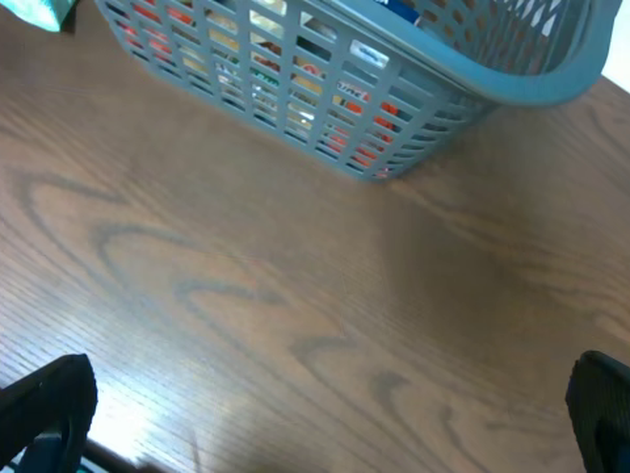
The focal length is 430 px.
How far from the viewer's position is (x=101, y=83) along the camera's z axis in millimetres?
480

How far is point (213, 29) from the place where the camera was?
1.075 ft

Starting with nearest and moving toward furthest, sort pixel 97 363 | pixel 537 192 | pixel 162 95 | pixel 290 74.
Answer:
pixel 290 74
pixel 97 363
pixel 162 95
pixel 537 192

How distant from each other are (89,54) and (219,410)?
1.352 feet

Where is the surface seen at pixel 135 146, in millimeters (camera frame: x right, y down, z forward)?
(-194, -97, 470)

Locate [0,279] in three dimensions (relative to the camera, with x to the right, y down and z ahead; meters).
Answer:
(-0.300, 0.041, 0.419)

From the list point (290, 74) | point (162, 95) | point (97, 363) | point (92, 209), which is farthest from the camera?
point (162, 95)

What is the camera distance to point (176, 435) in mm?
410

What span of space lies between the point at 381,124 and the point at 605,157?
41.4 centimetres

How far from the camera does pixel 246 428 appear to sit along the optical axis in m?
0.42

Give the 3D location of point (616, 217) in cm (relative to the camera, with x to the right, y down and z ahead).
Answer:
(40.4, -2.5, 54.7)

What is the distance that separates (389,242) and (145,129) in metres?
0.30

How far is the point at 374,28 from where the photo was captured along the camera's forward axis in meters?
0.22

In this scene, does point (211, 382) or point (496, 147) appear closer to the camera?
point (211, 382)

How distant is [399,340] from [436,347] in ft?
0.14

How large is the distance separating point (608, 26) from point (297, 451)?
1.409 ft

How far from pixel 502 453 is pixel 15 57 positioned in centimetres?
68.1

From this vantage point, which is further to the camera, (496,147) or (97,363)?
(496,147)

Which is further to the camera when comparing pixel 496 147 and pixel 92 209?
pixel 496 147

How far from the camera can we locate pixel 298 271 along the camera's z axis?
46.4 centimetres

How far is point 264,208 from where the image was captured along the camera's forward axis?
0.47 meters

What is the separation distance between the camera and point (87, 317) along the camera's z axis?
1.385ft

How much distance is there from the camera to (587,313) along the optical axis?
50.6cm
